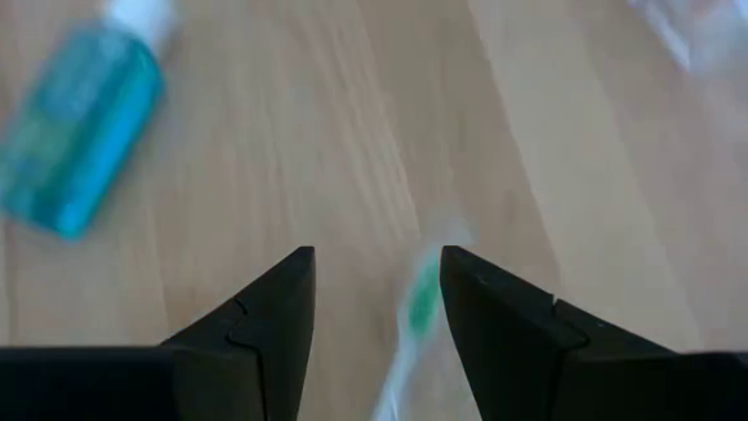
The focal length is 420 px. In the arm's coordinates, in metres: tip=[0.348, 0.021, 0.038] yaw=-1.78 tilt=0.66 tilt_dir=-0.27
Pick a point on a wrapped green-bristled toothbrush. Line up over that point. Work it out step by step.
Wrapped green-bristled toothbrush: pixel (417, 305)
Where the gripper would land: (360, 277)
Offset right in the picture ≈ 0.021 m
Offset up in the picture ≈ -0.010 m
Picture right, in the arm's axes = (cos(yaw), sin(yaw)) = (cos(-1.78), sin(-1.78)) = (-0.208, -0.978)
Picture up, in the arm's axes = (-sin(yaw), cos(yaw)) = (0.978, -0.208)
Move = offset right × picture right + offset up × picture up = 0.021 × (-0.208, -0.978) + (-0.010) × (0.978, -0.208) = (-0.014, -0.018) m
New position = tip + move = (0.348, 0.021) + (-0.014, -0.018) = (0.334, 0.003) m
Distance to move = √((-0.014)² + (-0.018)²) = 0.023 m
Already lined up (within 0.02 m)? 0.023 ≥ 0.02, so no
